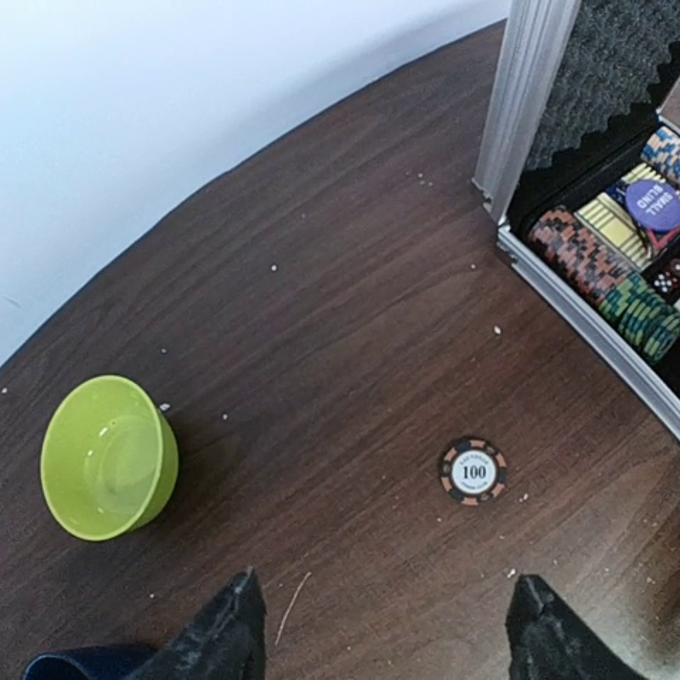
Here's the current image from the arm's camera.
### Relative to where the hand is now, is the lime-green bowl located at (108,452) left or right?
Left

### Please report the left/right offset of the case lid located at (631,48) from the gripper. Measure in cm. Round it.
Right by 15cm

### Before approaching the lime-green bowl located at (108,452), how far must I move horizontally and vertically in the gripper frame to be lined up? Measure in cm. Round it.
Left by 21cm; down by 11cm

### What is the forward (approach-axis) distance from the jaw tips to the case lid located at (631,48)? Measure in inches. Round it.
9in

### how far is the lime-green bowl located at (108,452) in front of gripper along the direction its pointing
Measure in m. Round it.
0.19m

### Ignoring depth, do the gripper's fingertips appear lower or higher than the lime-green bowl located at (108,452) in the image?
Lower

